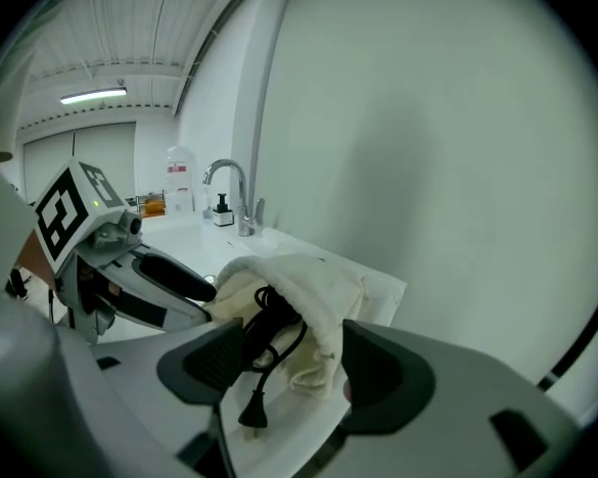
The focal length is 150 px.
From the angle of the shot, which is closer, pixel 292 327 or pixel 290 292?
pixel 290 292

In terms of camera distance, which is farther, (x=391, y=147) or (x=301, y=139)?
(x=301, y=139)

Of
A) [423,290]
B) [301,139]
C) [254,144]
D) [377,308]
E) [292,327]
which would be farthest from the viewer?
[254,144]

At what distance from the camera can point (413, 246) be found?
362mm

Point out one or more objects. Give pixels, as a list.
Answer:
- ceiling strip lamp [92,94]

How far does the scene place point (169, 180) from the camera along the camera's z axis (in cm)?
125.3

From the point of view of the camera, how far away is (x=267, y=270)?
160mm

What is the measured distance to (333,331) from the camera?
13.9 cm

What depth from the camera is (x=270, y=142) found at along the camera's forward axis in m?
0.675

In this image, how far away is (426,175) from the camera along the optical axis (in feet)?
1.023

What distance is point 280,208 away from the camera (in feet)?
2.278

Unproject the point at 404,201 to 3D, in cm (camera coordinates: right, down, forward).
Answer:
(27.8, -10.0, 36.3)

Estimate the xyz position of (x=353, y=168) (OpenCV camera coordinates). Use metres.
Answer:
(0.167, -0.218, 0.442)

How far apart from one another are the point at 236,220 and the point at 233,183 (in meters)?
0.202

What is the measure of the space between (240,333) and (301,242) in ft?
1.177

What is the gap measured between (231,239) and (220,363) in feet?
1.641

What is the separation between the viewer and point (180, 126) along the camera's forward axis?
1.985 metres

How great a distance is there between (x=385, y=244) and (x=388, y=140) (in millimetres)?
293
